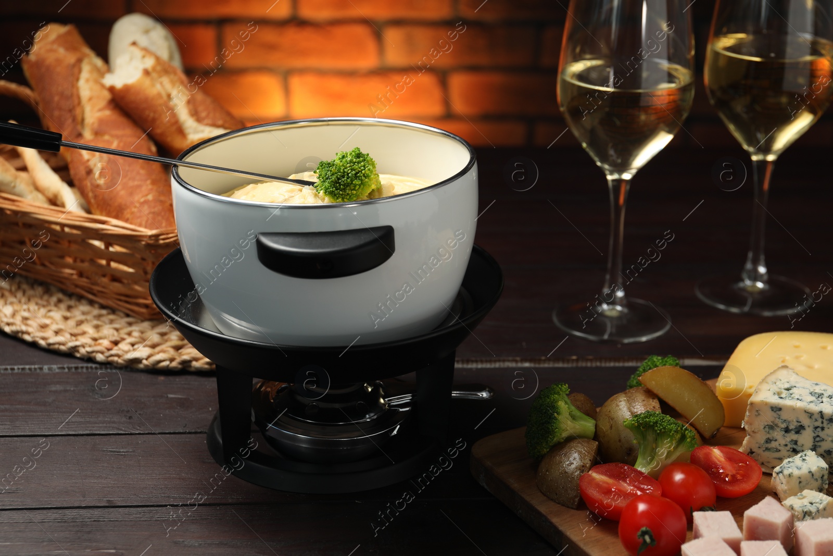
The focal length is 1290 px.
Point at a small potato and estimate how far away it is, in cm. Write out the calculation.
Pixel: (687, 397)
Edge pixels: (652, 369), (722, 425)
Size in pixels = √((722 - 652)² + (425 - 369)²) = 90 px
True size ≈ 6.1 cm
Depth = focal length · true size / size in pixels = 1290 · 6.1 / 90 = 87.4 cm
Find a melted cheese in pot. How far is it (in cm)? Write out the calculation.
Pixel: (313, 195)
Edge pixels: (223, 193), (430, 183)
Size in pixels = √((430 - 223)² + (193 - 183)²) = 207 px
True size ≈ 13.1 cm
Depth = focal length · true size / size in pixels = 1290 · 13.1 / 207 = 81.6 cm
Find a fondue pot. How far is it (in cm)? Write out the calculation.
Pixel: (327, 240)
Edge pixels: (180, 245), (475, 225)
Size in pixels = √((475 - 180)² + (245 - 225)²) = 296 px
True size ≈ 17.9 cm
Depth = focal length · true size / size in pixels = 1290 · 17.9 / 296 = 78.0 cm
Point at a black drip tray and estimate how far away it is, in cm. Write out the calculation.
Pixel: (327, 358)
Edge pixels: (180, 330), (485, 315)
Size in pixels = √((485 - 180)² + (330 - 315)²) = 305 px
True size ≈ 18.9 cm
Depth = focal length · true size / size in pixels = 1290 · 18.9 / 305 = 79.9 cm
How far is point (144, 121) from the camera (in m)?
1.19
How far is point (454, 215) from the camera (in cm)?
79.4
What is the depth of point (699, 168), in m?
1.47
